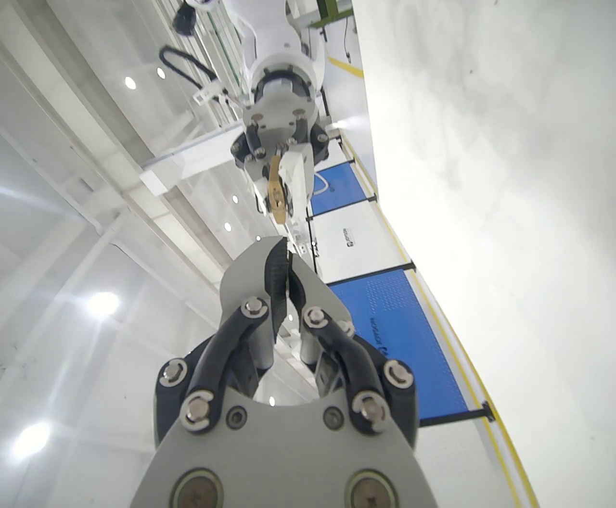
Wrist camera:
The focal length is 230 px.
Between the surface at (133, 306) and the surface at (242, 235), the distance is 2.8 m.
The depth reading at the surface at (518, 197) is 0.2 m.
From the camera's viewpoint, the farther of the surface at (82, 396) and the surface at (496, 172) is the surface at (82, 396).
